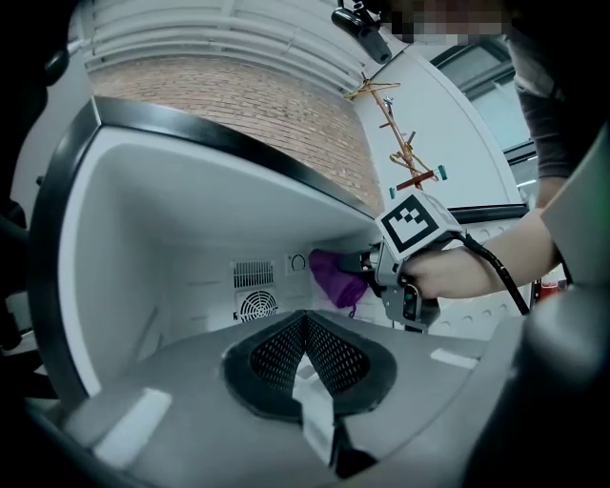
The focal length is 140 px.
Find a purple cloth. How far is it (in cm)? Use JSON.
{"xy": [335, 279], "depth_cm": 26.7}
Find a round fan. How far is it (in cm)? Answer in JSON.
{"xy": [255, 306], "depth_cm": 26.9}
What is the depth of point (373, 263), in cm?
18.9
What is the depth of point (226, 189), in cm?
8.9
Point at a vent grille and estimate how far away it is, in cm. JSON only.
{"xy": [254, 275], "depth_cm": 29.0}
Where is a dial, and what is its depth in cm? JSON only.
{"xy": [297, 262], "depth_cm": 37.8}
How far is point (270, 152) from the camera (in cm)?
8.7
